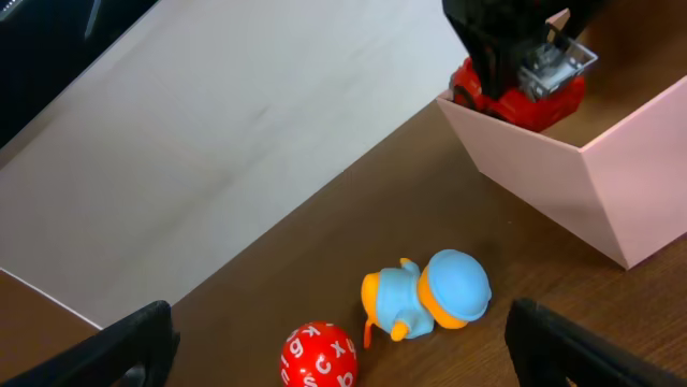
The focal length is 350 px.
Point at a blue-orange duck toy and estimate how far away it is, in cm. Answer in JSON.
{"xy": [411, 299], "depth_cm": 27.6}
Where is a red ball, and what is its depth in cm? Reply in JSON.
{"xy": [318, 353], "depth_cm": 26.5}
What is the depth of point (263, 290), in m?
0.510
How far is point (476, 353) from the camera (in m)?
0.248
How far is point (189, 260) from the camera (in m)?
0.662
